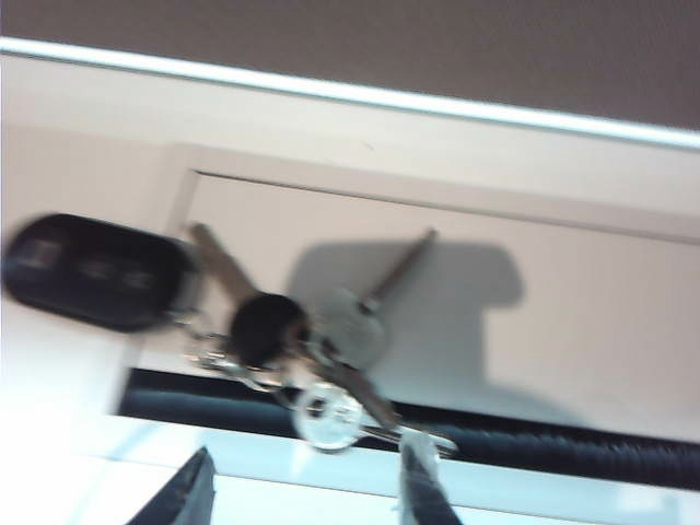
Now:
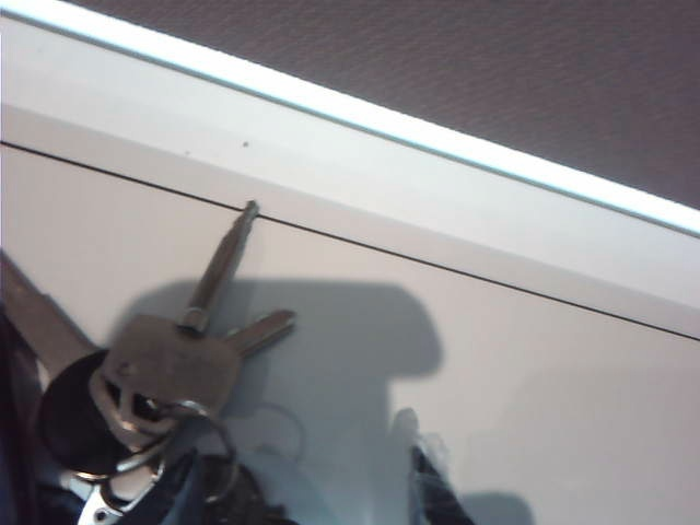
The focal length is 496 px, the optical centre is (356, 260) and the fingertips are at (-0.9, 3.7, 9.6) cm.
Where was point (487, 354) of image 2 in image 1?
[560, 287]
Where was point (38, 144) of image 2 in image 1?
[229, 171]
